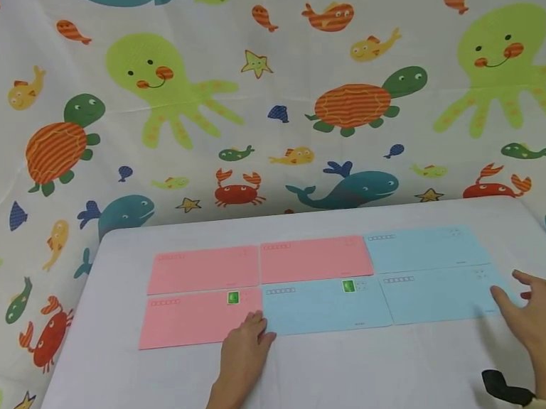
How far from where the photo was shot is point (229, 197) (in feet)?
2.935

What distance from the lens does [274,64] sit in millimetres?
601

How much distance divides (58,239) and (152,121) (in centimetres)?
32.8

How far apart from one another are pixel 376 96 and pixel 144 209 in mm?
620

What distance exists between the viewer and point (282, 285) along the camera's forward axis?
69.3 cm

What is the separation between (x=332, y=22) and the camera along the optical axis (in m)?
0.536

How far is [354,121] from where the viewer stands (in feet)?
2.264

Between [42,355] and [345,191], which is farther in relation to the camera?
[345,191]

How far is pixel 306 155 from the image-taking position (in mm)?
776

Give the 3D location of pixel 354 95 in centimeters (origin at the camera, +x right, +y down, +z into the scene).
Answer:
(15.7, -23.4, 64.4)

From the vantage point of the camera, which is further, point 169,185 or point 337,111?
point 169,185

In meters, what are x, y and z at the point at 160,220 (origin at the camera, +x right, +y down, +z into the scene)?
(-0.307, 0.048, 0.898)

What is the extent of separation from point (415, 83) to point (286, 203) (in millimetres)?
458

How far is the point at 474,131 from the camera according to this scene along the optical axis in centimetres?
69.4

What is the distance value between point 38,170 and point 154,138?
8.94 inches

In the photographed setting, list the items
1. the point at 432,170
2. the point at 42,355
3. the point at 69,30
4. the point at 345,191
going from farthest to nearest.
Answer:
the point at 345,191 → the point at 432,170 → the point at 42,355 → the point at 69,30

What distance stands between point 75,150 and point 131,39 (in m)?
0.271

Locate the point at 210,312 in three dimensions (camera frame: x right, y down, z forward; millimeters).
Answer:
(-122, 231, 644)

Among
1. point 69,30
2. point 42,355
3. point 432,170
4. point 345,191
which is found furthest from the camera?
point 345,191

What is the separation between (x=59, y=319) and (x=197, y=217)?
0.404 m

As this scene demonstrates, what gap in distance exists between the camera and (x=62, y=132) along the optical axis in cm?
63.0

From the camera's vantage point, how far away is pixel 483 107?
25.77 inches

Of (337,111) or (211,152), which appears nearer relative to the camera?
(337,111)
